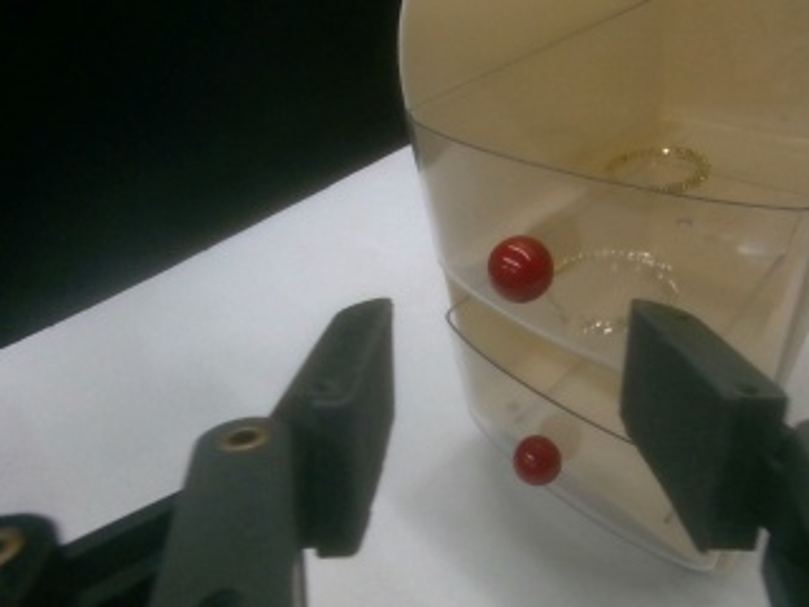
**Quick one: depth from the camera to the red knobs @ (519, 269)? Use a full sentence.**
The red knobs @ (519, 269) appear at a camera distance of 5 inches.

